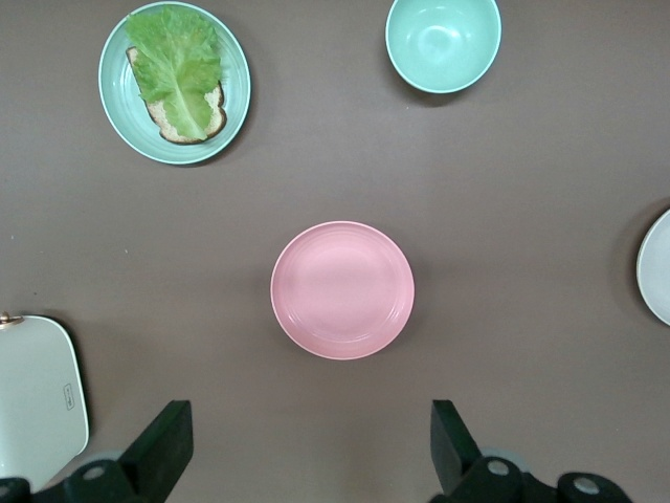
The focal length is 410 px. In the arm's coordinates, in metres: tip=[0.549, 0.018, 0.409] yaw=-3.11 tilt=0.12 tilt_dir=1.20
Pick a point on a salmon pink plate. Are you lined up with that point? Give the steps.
Salmon pink plate: pixel (342, 290)
Going straight down, the gripper lands at: (345, 240)
Offset right in the picture ≈ -0.004 m
Offset up in the picture ≈ -0.072 m
Picture right, in the arm's axes = (cos(yaw), sin(yaw)) = (cos(-3.11), sin(-3.11)) = (-1.000, -0.032)
Picture up, in the arm's axes = (-sin(yaw), cos(yaw)) = (0.032, -1.000)
Move = offset right * picture right + offset up * picture up = -0.004 * (-1.000, -0.032) + (-0.072) * (0.032, -1.000) = (0.002, 0.072) m
Goal = tip + move = (0.549, 0.018) + (0.002, 0.072) = (0.551, 0.090) m
Distance to move = sqrt(0.002^2 + 0.072^2) = 0.072 m
Lined up (within 0.02 m)? 0.072 >= 0.02, so no
